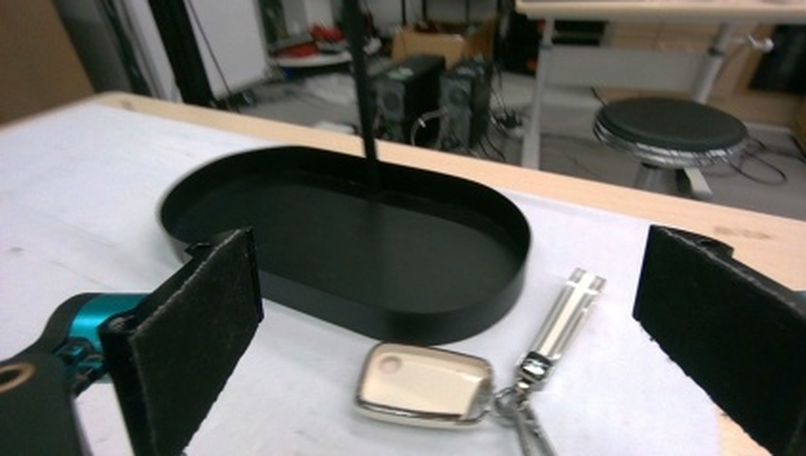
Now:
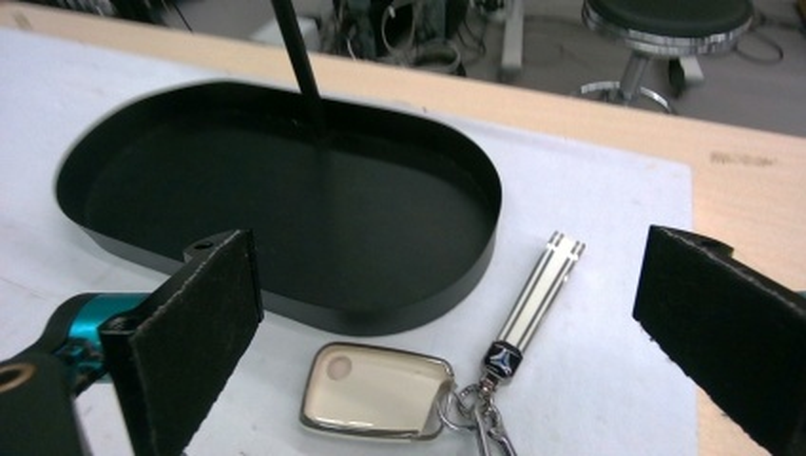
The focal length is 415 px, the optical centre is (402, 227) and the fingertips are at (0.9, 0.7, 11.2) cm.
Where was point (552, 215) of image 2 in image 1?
[575, 262]
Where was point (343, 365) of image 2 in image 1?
[393, 363]
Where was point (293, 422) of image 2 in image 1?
[346, 409]
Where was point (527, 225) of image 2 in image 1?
[553, 268]
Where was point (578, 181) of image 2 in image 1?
[597, 237]
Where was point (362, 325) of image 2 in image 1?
[408, 336]
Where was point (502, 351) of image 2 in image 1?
[534, 360]
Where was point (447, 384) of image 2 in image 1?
[486, 383]
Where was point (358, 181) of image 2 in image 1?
[405, 227]
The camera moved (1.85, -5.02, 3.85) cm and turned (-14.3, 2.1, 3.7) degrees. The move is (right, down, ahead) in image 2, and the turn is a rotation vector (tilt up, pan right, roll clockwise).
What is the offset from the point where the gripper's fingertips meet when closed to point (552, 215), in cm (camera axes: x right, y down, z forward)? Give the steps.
In image 1: (575, 262)
Lens distortion: small
With the camera's turn undone = (575, 262) rotated by (14.3, -2.1, -3.7) degrees = (558, 147)
Parallax in y = 147 - 215 = -68 px
Pixels from centre = 147 - 227 = -80 px
Depth = (focal length * move down - pixels from centre * move ahead) / parallax = (415 * (-5.02) - (-80) * 3.85) / (-68) = (-2083.3 - (-308)) / (-68) = -1775.3 / (-68) = 26.1 cm
Right of the camera = (x - centre x) * depth / focal length = (552 - 402) * 26.1 / 415 = 9.4 cm
Down from the camera = (y - centre y) * depth / focal length = (215 - 227) * 26.1 / 415 = -0.8 cm
From the fingertips = (right, down, depth) - fingertips = (9.4, -0.8, 26.1) - (0.9, 0.7, 11.2) = (8.5, -1.5, 14.9) cm
Between the fingers? no
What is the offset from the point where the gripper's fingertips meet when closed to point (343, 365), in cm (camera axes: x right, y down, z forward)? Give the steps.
In image 1: (393, 363)
Lens distortion: small
With the camera's turn undone = (393, 363) rotated by (14.3, -2.1, -3.7) degrees = (384, 256)
Parallax in y = 256 - 365 = -109 px
Pixels from centre = 256 - 227 = 29 px
Depth = (focal length * move down - pixels from centre * move ahead) / parallax = (415 * (-5.02) - 29 * 3.85) / (-109) = (-2083.3 - 111.65) / (-109) = -2194.95 / (-109) = 20.1 cm
Right of the camera = (x - centre x) * depth / focal length = (343 - 402) * 20.1 / 415 = -2.9 cm
Down from the camera = (y - centre y) * depth / focal length = (365 - 227) * 20.1 / 415 = 6.7 cm
From the fingertips = (right, down, depth) - fingertips = (-2.9, 6.7, 20.1) - (0.9, 0.7, 11.2) = (-3.8, 6.0, 8.9) cm
Between the fingers? no
